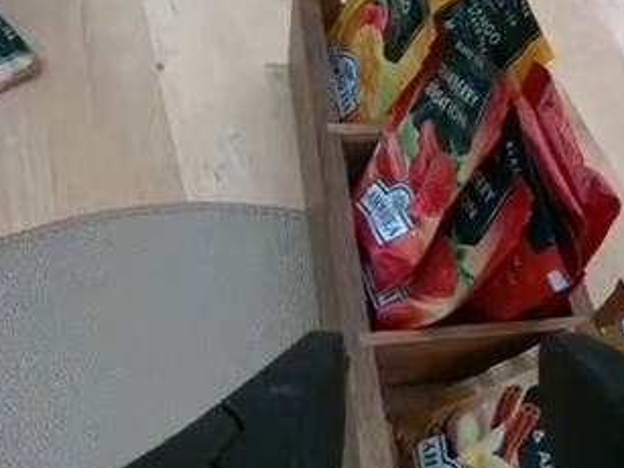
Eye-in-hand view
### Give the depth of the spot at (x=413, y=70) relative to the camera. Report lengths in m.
About 0.205m

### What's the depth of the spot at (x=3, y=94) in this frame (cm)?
About 28.4cm

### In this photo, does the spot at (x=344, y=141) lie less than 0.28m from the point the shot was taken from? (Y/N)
Y

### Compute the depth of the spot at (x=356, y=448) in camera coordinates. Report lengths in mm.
About 172mm

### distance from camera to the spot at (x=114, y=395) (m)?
About 0.221m

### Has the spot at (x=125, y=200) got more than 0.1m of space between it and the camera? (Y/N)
Y

